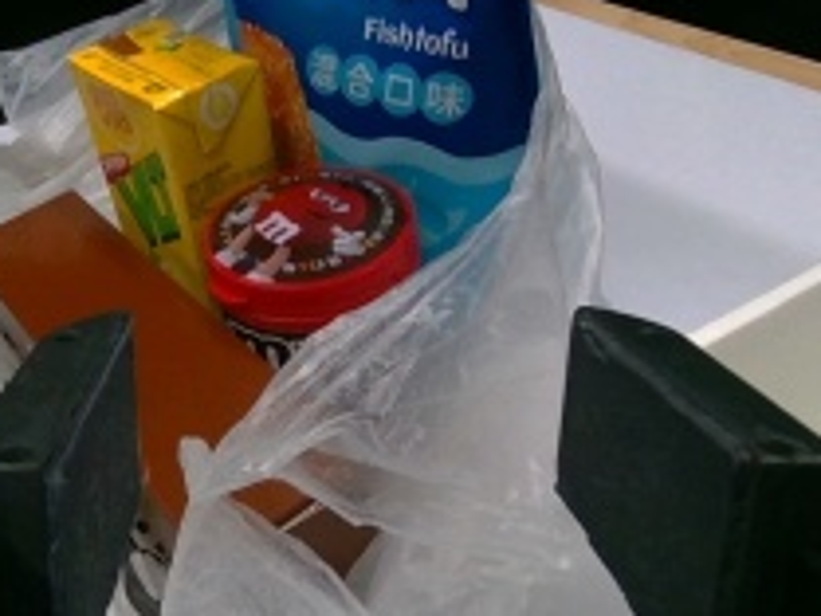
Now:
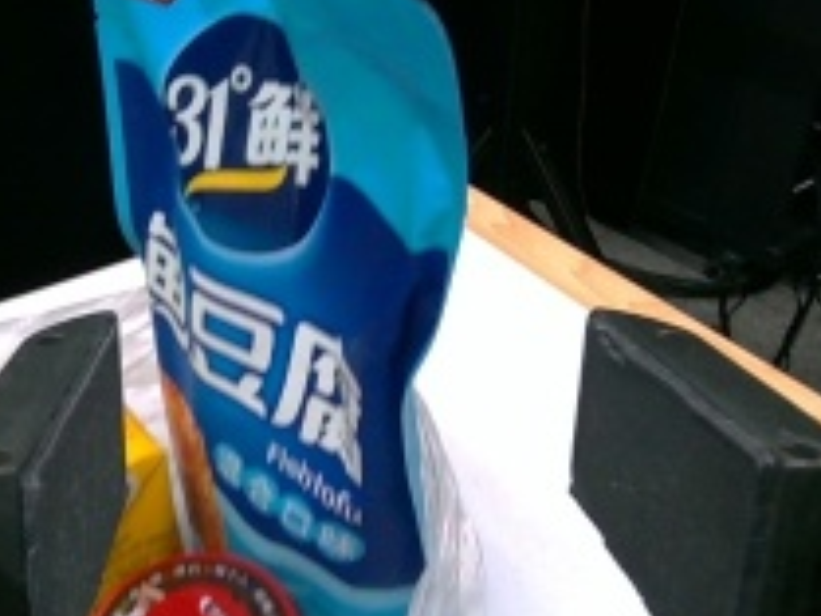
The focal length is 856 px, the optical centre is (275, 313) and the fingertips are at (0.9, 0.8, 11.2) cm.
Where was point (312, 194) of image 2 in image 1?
out of view
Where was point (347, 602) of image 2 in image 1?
[456, 178]
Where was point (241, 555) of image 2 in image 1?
[341, 166]
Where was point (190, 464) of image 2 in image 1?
[280, 103]
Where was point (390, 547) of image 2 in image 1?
[500, 86]
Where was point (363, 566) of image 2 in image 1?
[472, 122]
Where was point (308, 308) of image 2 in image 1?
out of view
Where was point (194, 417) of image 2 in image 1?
[281, 42]
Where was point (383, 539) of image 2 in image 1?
[492, 76]
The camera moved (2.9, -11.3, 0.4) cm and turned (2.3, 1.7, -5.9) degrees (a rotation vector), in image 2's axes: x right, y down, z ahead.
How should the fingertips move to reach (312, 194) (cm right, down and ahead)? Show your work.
Match in image 1: out of view, so can't triangulate
Depth: about 21.3 cm
Right of the camera = (x - centre x) * depth / focal length = (312 - 275) * 21.3 / 856 = 0.9 cm
Down from the camera = (y - centre y) * depth / focal length = (194 - 313) * 21.3 / 856 = -3.0 cm
From the fingertips = (right, down, depth) - fingertips = (0.9, -3.0, 21.3) - (0.9, 0.8, 11.2) = (0.0, -3.8, 10.1) cm
Between the fingers? no
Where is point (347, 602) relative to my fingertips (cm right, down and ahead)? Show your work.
Match in image 1: (456, 178)
Lens distortion: small
With the camera's turn undone = (456, 178) rotated by (-2.3, -1.7, 5.9) degrees = (440, 231)
Parallax in y = 231 - 602 = -371 px
Pixels from centre = 231 - 313 = -82 px
Depth = (focal length * move down - pixels from centre * move ahead) / parallax = (856 * (-11.3) - (-82) * 0.4) / (-371) = (-9672.8 - (-32.8)) / (-371) = -9640 / (-371) = 26.0 cm
Right of the camera = (x - centre x) * depth / focal length = (347 - 275) * 26.0 / 856 = 2.2 cm
Down from the camera = (y - centre y) * depth / focal length = (602 - 313) * 26.0 / 856 = 8.8 cm
From the fingertips = (right, down, depth) - fingertips = (2.2, 8.8, 26.0) - (0.9, 0.8, 11.2) = (1.3, 8.0, 14.8) cm
Between the fingers? no
